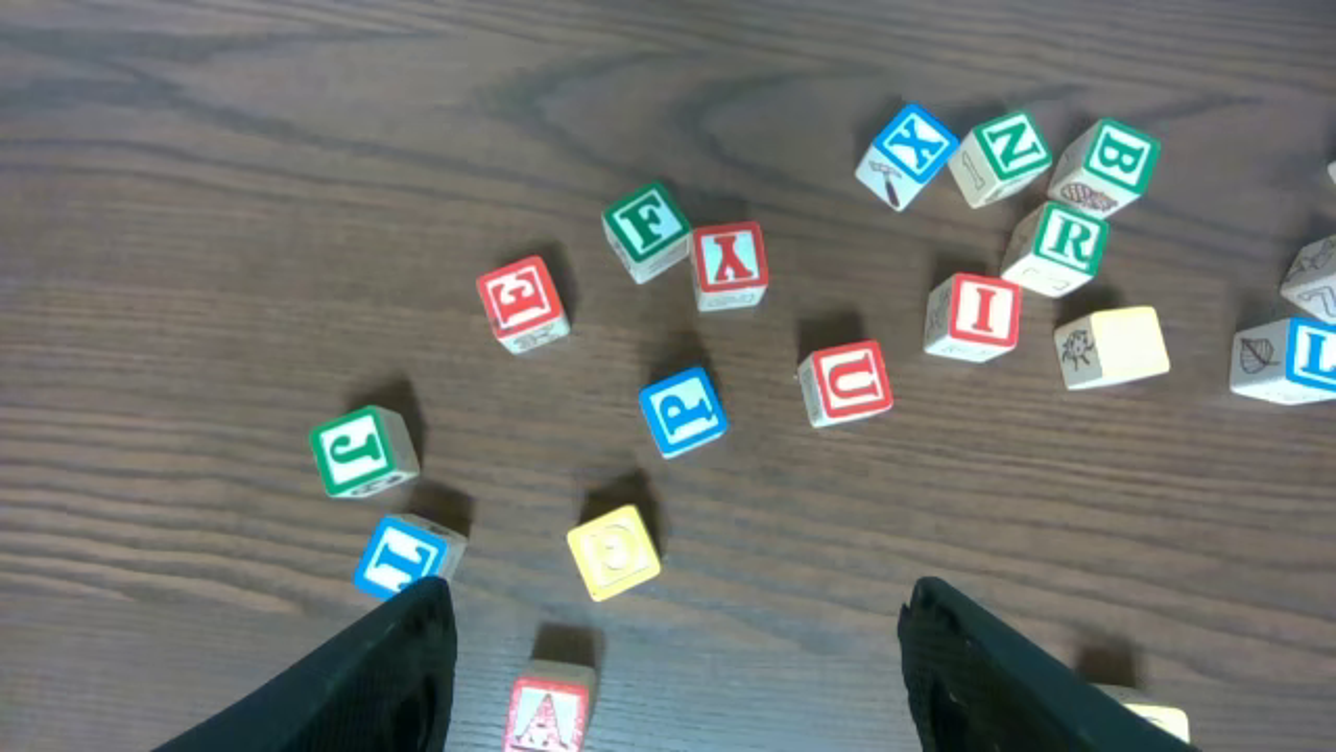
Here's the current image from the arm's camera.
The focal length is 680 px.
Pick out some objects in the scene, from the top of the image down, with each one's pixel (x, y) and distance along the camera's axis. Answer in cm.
- blue letter cube: [904, 157], 30.7 cm
- green letter cube: [996, 159], 30.7 cm
- green letter cube: [1105, 170], 30.6 cm
- green letter cube: [648, 230], 29.8 cm
- green letter cube: [1055, 249], 29.9 cm
- red letter cube: [729, 266], 29.6 cm
- red letter cube: [522, 306], 29.1 cm
- red letter cube: [969, 318], 29.3 cm
- yellow letter cube: [1111, 347], 29.1 cm
- blue letter cube: [1291, 360], 29.2 cm
- red letter cube: [848, 383], 28.7 cm
- blue letter cube: [683, 412], 28.4 cm
- green letter cube: [366, 452], 27.9 cm
- blue letter cube: [406, 548], 27.2 cm
- yellow letter cube: [614, 552], 27.4 cm
- red letter cube: [550, 705], 26.3 cm

